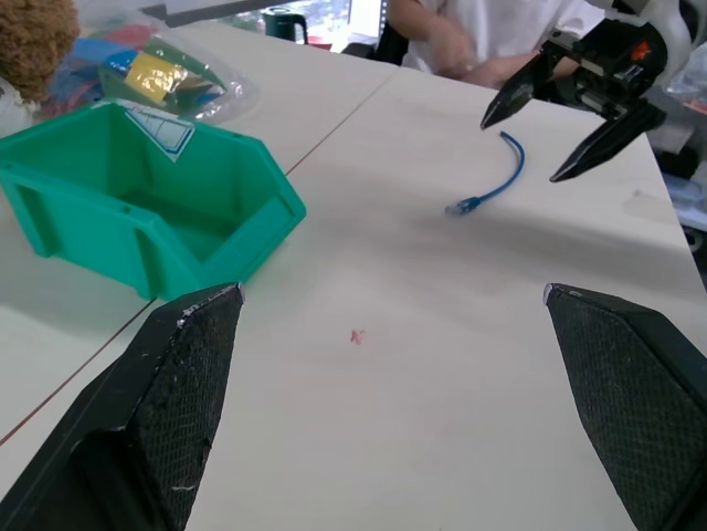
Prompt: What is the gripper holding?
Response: Nothing

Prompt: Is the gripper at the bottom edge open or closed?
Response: Open

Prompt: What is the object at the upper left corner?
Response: Something brown and fuzzy

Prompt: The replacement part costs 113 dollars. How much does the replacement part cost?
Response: 113 dollars

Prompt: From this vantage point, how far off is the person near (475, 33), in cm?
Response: 91.4 centimetres

